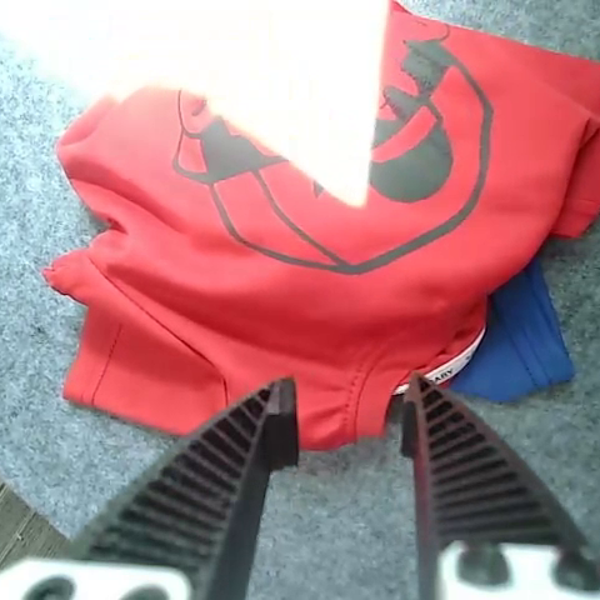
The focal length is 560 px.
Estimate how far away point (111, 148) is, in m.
0.249
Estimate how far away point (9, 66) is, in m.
0.311
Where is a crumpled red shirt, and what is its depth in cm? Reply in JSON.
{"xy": [305, 249], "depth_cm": 21.7}
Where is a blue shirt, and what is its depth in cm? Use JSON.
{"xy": [529, 344], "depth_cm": 25.2}
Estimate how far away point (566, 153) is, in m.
0.217
